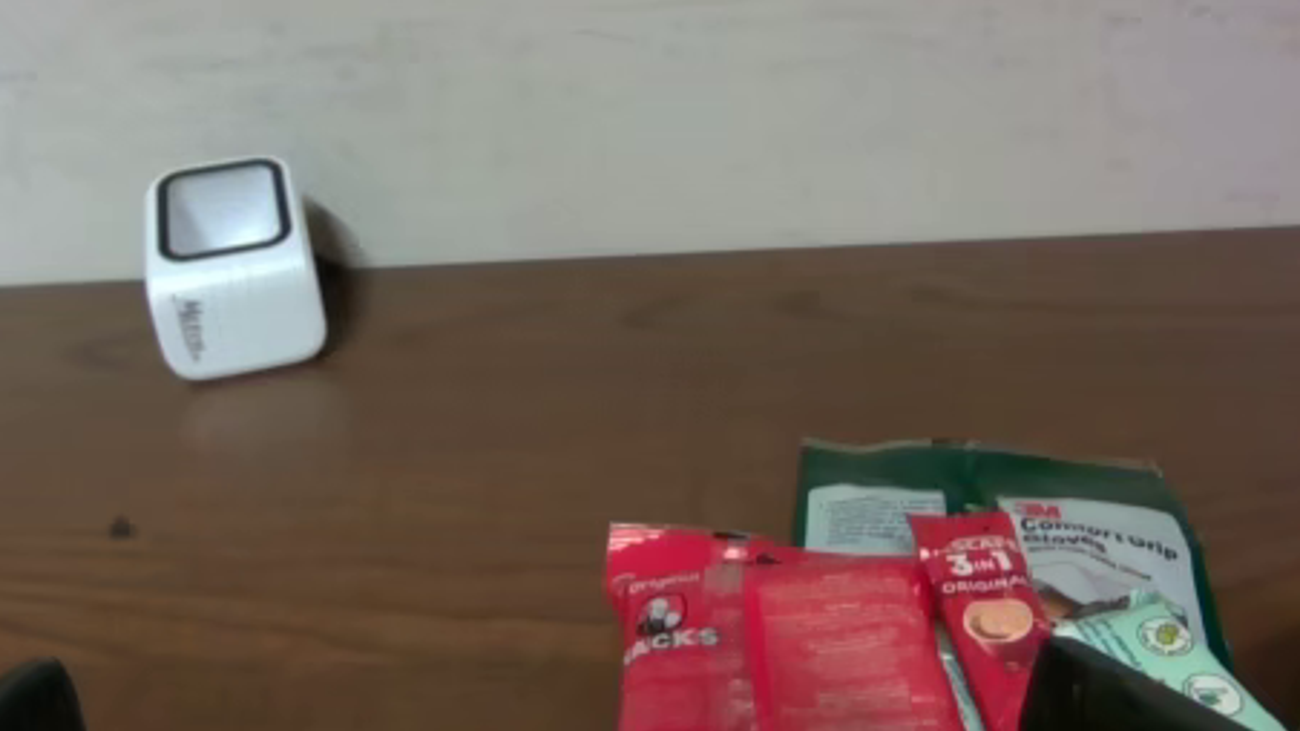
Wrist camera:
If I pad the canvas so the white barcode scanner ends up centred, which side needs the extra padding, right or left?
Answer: left
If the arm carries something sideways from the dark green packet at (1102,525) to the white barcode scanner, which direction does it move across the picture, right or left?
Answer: left
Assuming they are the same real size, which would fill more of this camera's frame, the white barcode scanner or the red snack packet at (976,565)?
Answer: the red snack packet
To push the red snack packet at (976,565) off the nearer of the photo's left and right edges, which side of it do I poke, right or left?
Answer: left
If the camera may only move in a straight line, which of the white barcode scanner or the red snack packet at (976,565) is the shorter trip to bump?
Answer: the red snack packet
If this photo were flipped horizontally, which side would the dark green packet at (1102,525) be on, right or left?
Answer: left
